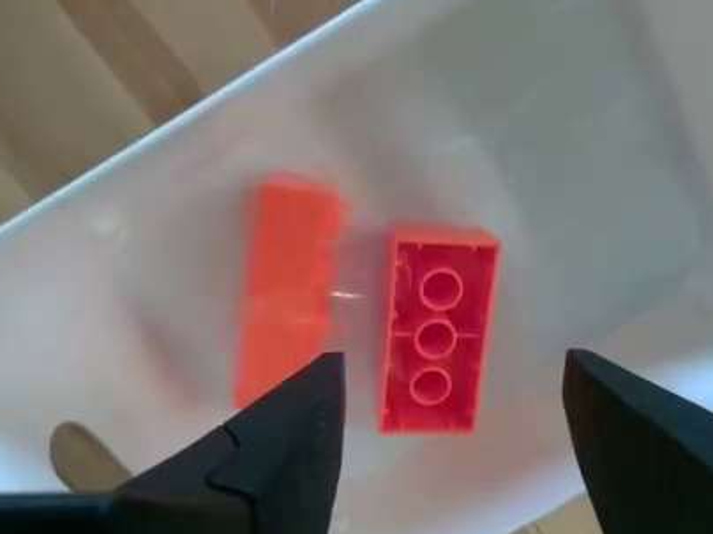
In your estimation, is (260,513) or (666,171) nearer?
(260,513)

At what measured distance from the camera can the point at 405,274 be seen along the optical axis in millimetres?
171

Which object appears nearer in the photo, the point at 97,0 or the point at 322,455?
the point at 322,455

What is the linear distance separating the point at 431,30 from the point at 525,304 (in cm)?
9.5

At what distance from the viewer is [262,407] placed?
82 mm

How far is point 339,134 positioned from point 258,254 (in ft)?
0.151

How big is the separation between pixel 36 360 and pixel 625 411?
138 millimetres

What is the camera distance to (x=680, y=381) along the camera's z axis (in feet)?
0.546

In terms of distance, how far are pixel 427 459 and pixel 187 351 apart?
0.092 metres

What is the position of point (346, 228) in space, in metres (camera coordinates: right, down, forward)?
(-0.003, -0.012, 0.186)

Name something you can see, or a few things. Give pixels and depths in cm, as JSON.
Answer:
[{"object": "orange-red block", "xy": [286, 293], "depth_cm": 16.5}, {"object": "red block", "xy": [440, 330], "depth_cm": 17.6}]

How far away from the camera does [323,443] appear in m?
0.088

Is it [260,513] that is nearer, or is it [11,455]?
[260,513]

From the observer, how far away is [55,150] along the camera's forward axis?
18.0cm

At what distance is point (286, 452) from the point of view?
0.071 m

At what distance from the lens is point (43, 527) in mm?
38

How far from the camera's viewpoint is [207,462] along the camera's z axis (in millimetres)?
67

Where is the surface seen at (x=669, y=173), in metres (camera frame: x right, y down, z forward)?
(0.106, -0.032, 0.185)
